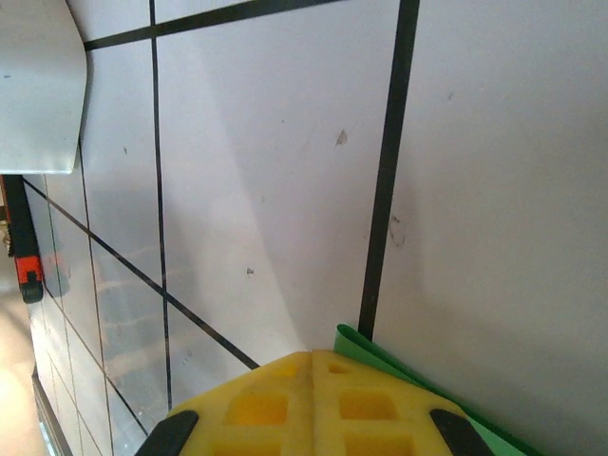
For the jaws to point directly at the green paper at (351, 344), the camera frame direction is up.
The left/right gap between the gripper fingers and the green paper measures 0.3 inches right.
